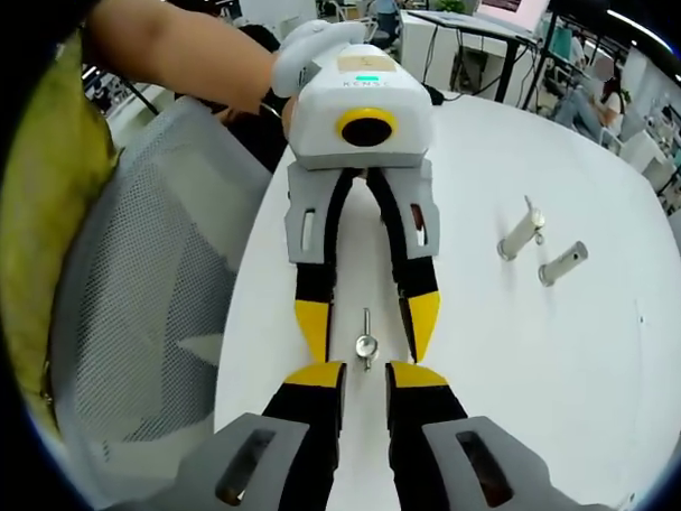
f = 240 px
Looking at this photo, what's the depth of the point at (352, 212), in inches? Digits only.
9.9
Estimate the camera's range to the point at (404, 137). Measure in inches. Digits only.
4.0
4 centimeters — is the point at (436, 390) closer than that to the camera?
nope
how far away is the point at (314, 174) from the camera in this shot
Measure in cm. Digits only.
13.9
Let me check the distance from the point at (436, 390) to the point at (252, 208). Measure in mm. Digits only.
285
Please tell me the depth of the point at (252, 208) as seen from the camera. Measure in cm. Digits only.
28.9
